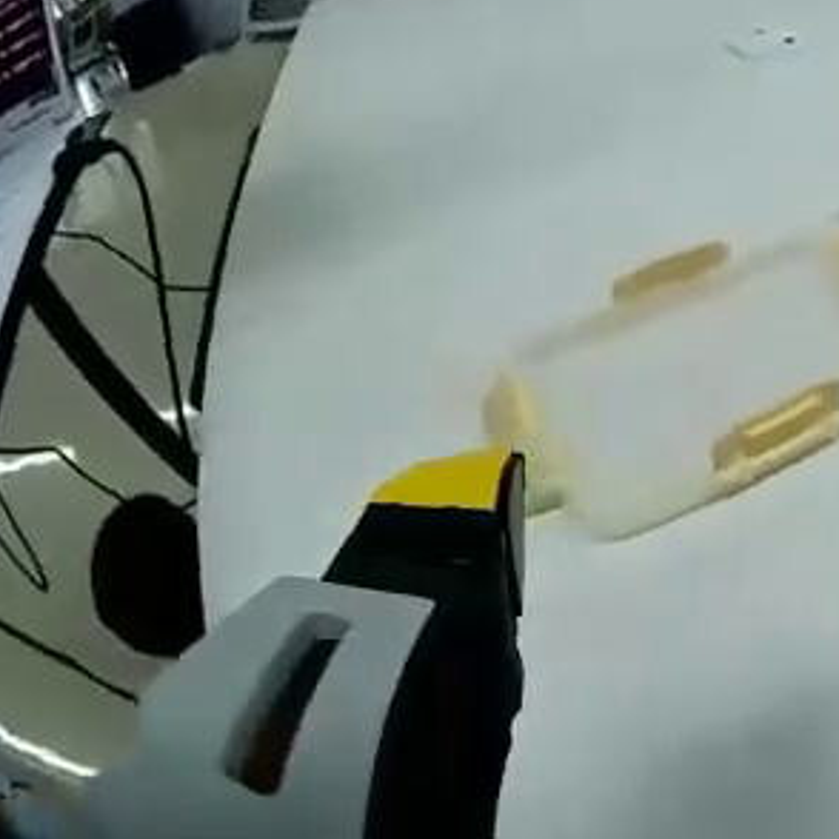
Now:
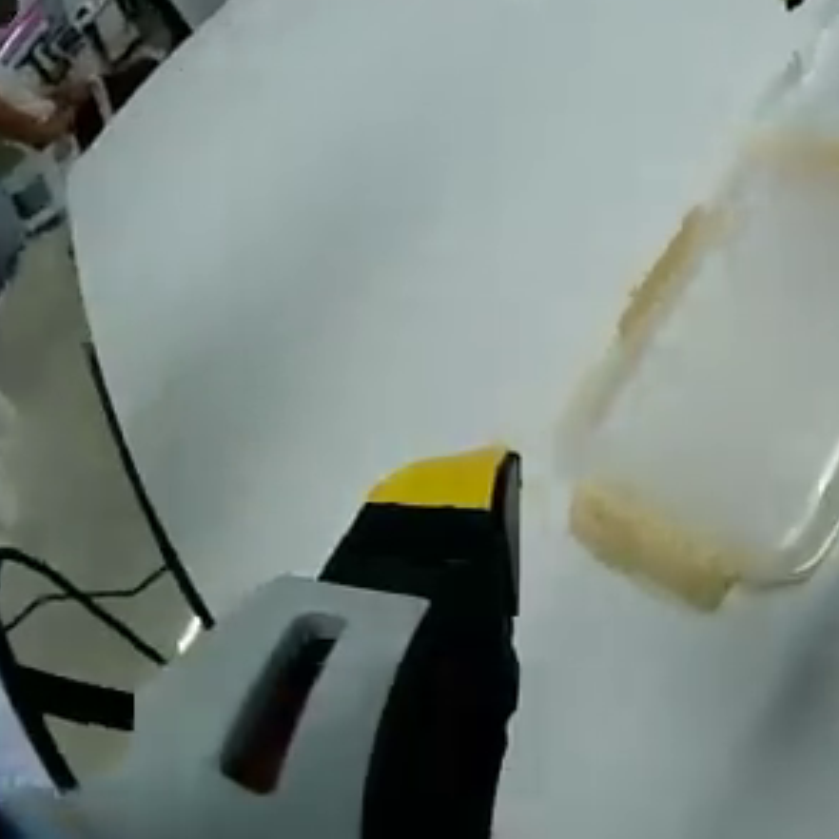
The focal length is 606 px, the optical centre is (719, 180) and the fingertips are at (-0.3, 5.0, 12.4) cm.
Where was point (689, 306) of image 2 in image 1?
[674, 312]
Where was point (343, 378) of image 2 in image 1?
[416, 240]
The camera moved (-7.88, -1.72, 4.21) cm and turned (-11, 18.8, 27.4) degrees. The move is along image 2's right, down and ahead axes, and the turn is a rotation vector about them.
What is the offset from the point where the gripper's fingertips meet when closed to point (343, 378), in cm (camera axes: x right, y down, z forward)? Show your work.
Same point in image 1: (416, 240)
Lens distortion: too large to triangulate
Depth ≈ 24.2 cm
Right of the camera ≈ -18.3 cm
Down from the camera ≈ 9.6 cm
Offset = (right, down, depth) − fingertips = (-18.3, 9.6, 24.2) − (-0.3, 5.0, 12.4) = (-18.0, 4.6, 11.8) cm
Would the fingertips close on that exact spot? no
